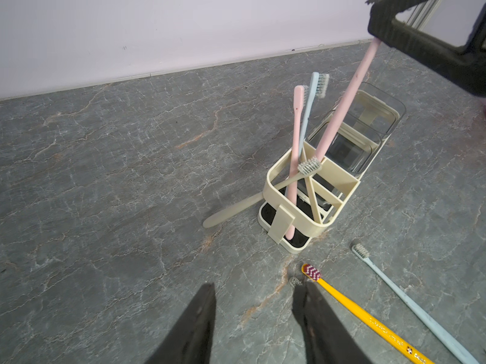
Q: Ignoring left-right and up-down, how far ahead of the fingers along the tool axis is the slim pink plastic toothbrush near (298, 90)? (in cm)
A: 15.5 centimeters.
Q: gripper pushed 15 centimeters where it points... still short of the grey toothbrush near (454, 346)? (yes/no)
A: No.
Q: The slim pink plastic toothbrush near (298, 90): left or right of the hand?
A: Right.
Q: Quick one: is the grey toothbrush near (454, 346) leftward of the tool tip? (yes/no)
A: No.
